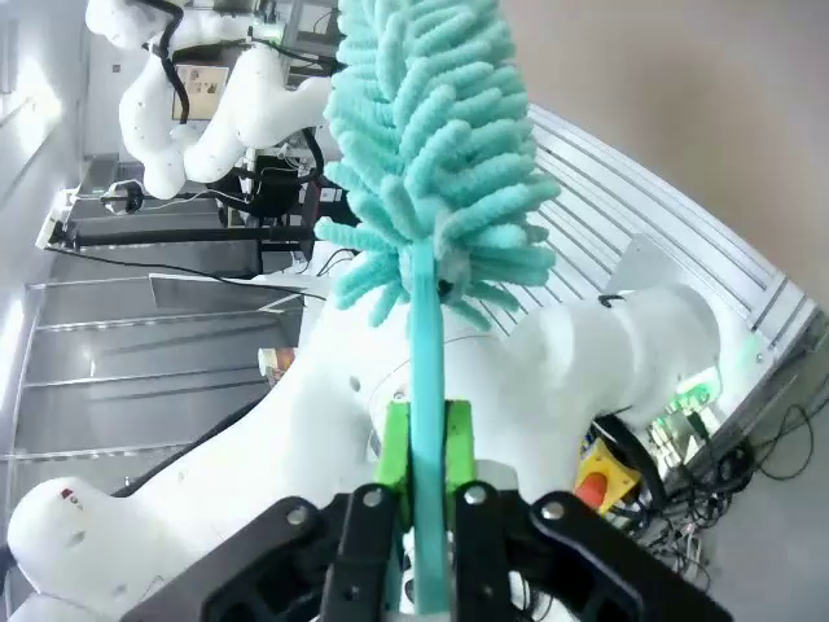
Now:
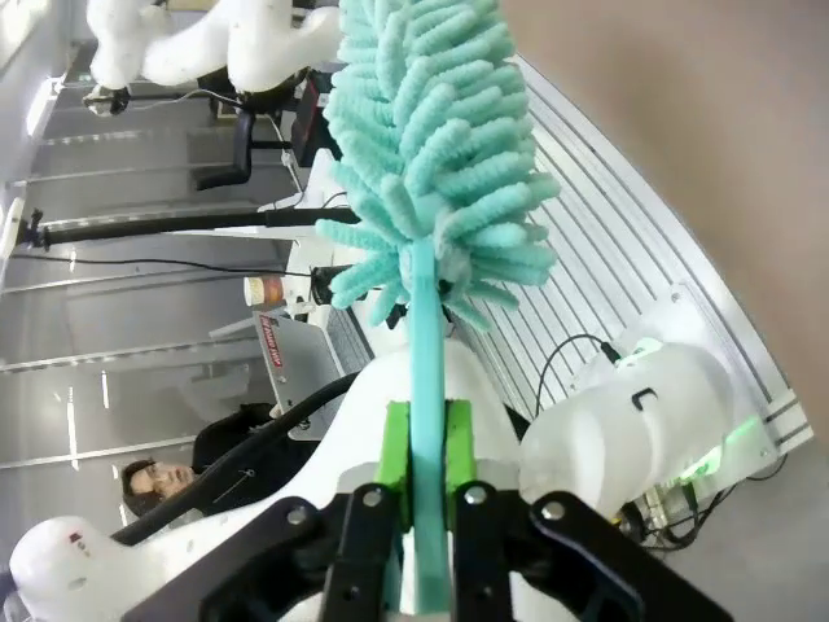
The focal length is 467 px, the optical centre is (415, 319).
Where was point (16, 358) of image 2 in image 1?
[35, 450]
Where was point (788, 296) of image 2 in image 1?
[711, 166]
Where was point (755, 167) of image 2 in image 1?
[656, 81]
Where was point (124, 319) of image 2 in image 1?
[144, 418]
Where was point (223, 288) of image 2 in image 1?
[241, 390]
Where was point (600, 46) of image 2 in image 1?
[528, 44]
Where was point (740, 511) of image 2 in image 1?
[778, 519]
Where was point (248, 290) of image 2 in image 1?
[262, 359]
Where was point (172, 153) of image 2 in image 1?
[186, 263]
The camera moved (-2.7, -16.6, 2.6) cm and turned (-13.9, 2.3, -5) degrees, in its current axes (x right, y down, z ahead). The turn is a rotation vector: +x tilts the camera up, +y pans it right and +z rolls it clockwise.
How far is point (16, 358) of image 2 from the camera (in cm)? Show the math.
Match in image 1: (35, 450)
Lens distortion: too large to triangulate
Depth ≈ 219.1 cm
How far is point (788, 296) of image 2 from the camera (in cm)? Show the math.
Match in image 1: (711, 166)
Lens distortion: too large to triangulate
Depth ≈ 27.0 cm
